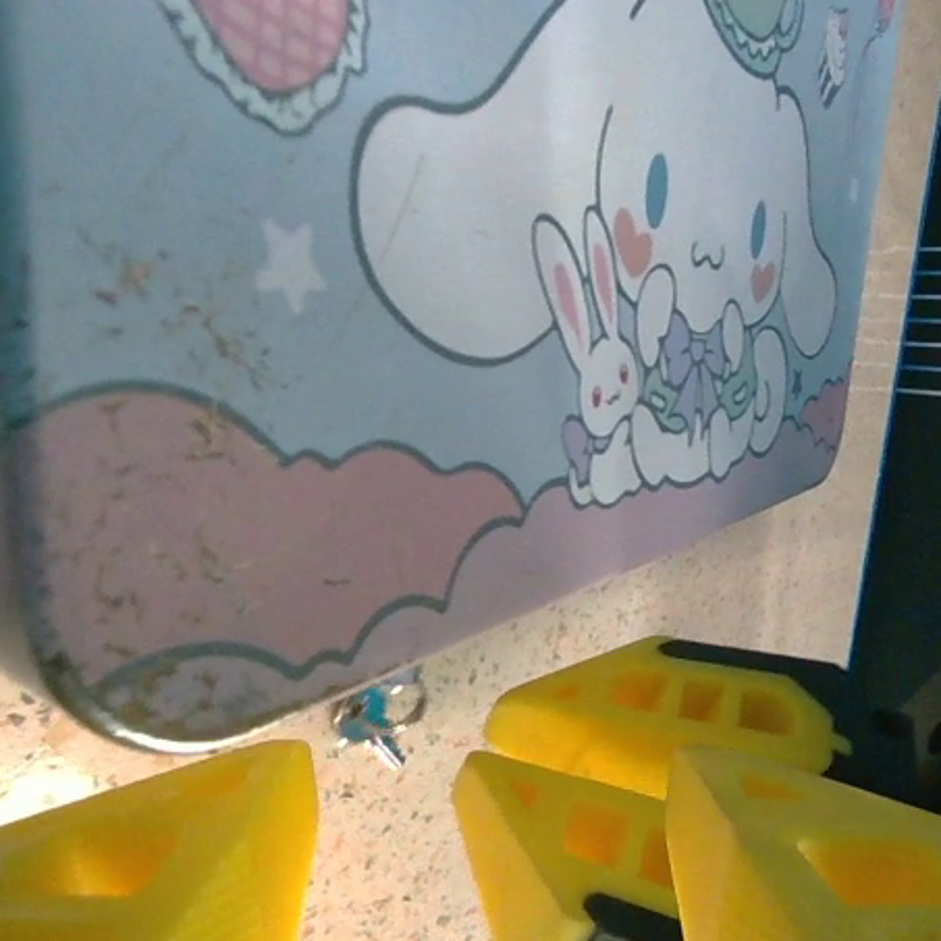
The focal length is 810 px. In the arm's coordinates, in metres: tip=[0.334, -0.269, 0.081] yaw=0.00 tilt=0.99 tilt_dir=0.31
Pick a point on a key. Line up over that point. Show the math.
Key: pixel (372, 719)
Where the gripper would land: (146, 642)
Offset right in the picture: about 0.051 m
Offset up in the picture: about -0.036 m
Picture right, in the arm's axes = (cos(yaw), sin(yaw)) = (cos(0.00), sin(0.00)) = (1.000, 0.000)
Picture up, in the arm's axes = (-sin(yaw), cos(yaw)) = (0.000, 1.000)
Move = offset right * picture right + offset up * picture up = 0.051 * (1.000, 0.000) + (-0.036) * (0.000, 1.000) = (0.051, -0.036) m
Target = tip + move = (0.334, -0.269) + (0.051, -0.036) = (0.385, -0.305) m
Distance to move = sqrt(0.051^2 + (-0.036)^2) = 0.062 m
Lined up already (within 0.02 m)? 0.062 >= 0.02, so no
